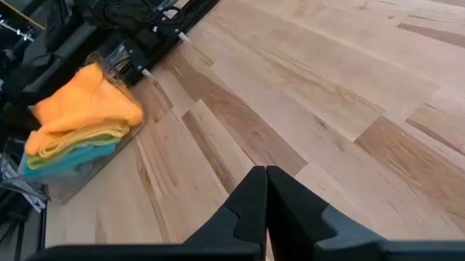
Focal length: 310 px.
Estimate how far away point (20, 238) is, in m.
2.349
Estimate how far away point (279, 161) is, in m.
0.334
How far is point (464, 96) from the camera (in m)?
0.262
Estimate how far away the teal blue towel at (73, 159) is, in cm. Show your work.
Physical size ~ 14.5 cm
Endpoints: (24, 171), (115, 149)
Size in the image = sqrt((115 - 24)**2 + (171 - 149)**2) = 94 px
Depth = focal length * physical size / size in the image = 310 * 14.5 / 94 = 47.8 cm
